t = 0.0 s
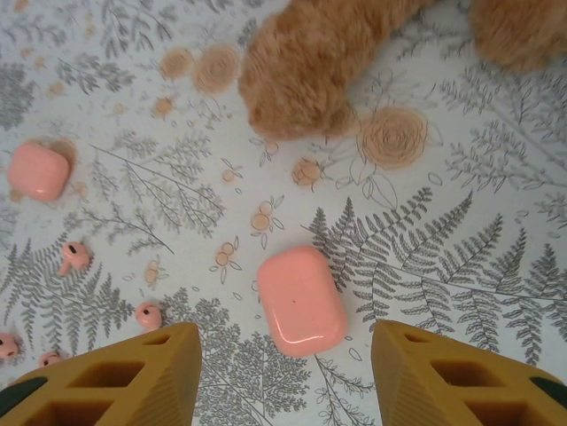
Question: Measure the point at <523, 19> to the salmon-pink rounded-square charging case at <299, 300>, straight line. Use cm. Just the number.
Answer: 18.0

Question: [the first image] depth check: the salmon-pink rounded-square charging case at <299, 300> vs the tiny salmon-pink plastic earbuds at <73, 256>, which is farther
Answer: tiny salmon-pink plastic earbuds

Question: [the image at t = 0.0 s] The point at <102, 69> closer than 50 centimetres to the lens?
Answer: Yes

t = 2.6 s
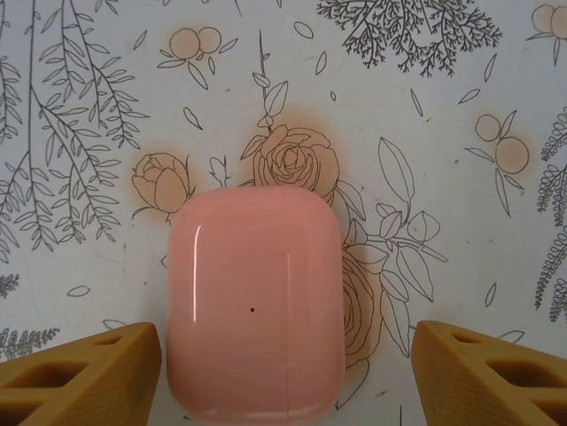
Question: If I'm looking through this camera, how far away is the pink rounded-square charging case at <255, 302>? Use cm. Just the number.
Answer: 8.3

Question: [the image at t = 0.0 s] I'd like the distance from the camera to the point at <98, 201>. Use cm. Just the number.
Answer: 29.0

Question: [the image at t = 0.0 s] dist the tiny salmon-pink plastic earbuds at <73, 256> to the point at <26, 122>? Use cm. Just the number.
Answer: 16.9

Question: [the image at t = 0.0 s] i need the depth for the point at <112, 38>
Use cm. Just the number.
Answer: 32.0

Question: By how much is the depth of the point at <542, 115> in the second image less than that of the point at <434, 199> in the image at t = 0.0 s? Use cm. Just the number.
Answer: 8.9

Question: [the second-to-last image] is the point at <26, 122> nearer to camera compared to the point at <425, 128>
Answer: No

